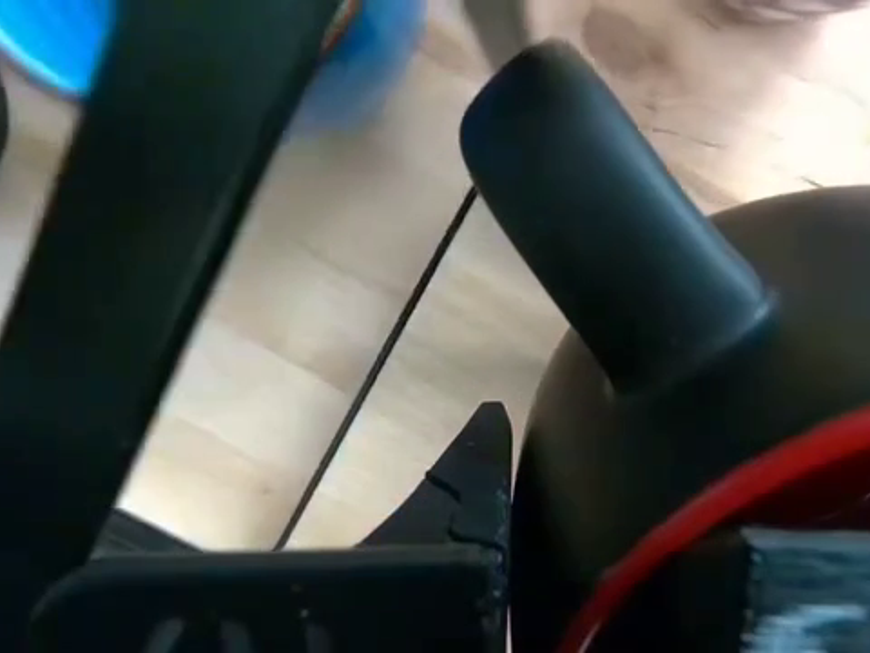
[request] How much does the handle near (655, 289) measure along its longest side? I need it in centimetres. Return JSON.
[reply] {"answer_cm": 4.3}
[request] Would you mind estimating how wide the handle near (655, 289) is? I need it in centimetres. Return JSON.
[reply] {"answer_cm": 2.0}
